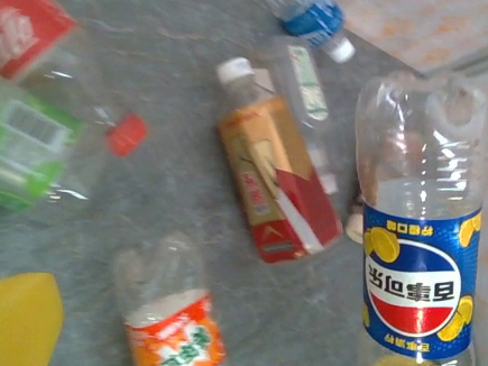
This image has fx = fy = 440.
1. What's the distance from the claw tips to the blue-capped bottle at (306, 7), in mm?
442 mm
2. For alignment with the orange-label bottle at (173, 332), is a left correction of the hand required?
Yes
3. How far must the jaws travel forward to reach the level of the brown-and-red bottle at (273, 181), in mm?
242 mm
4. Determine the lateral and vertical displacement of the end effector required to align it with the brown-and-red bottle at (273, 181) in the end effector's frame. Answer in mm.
Left: 5 mm / down: 124 mm
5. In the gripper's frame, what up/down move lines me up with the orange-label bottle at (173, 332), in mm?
Down: 152 mm
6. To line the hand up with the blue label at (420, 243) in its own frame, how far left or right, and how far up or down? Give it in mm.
Right: 66 mm / down: 63 mm
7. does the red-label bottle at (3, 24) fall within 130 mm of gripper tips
No
